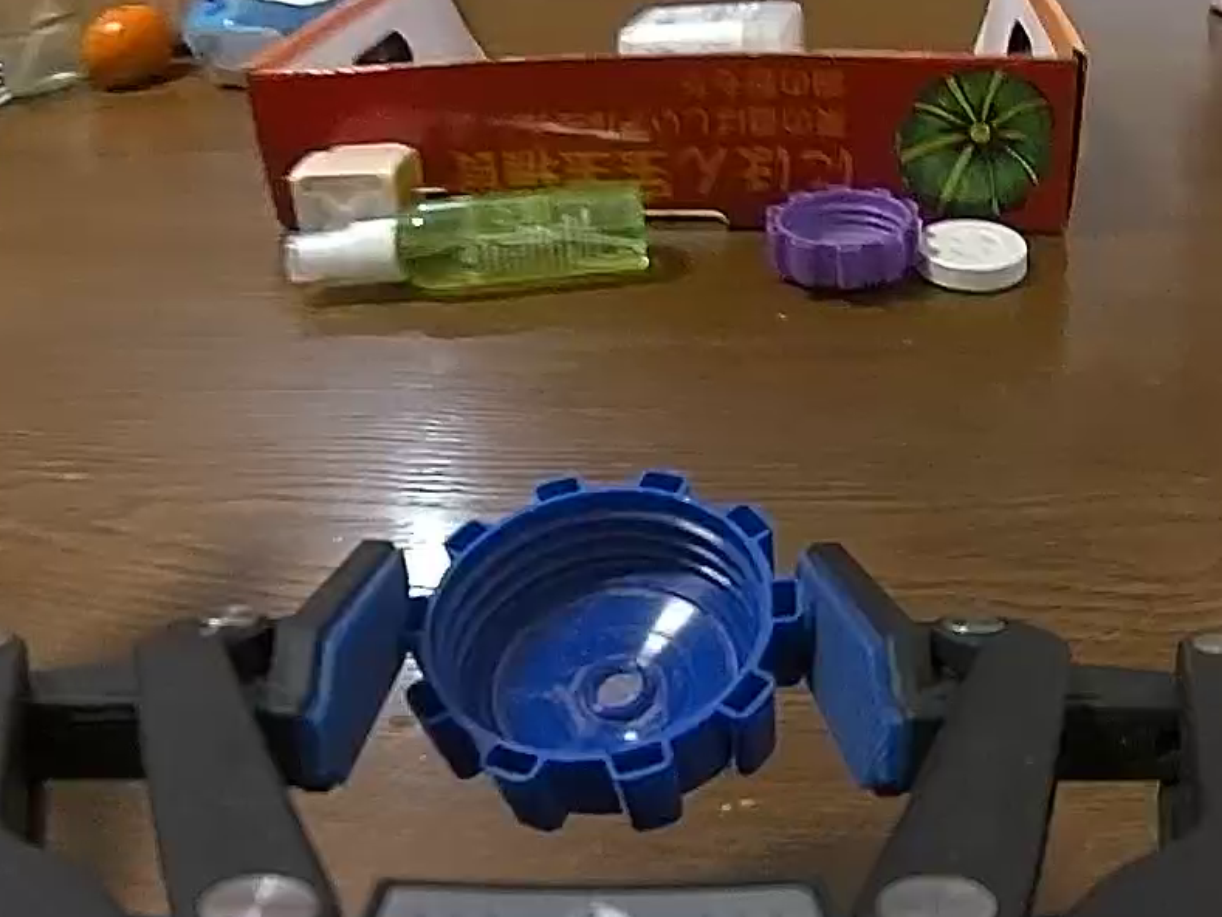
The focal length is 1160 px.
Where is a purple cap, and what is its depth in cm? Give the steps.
Location: (844, 239)
Endpoints: (768, 242), (923, 242)
Apparent size = 923 - 768 = 155 px
Actual size: about 5.3 cm
Depth = focal length * actual size / apparent size = 1160 * 5.3 / 155 = 39.7 cm
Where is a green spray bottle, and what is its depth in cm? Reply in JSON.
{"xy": [508, 242], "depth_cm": 39.9}
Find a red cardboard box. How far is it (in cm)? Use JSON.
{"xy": [679, 141], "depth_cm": 42.3}
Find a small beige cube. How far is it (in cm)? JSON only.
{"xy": [356, 180], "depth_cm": 42.1}
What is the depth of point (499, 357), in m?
0.370
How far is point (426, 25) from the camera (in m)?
0.610
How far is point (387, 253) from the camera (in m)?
0.401
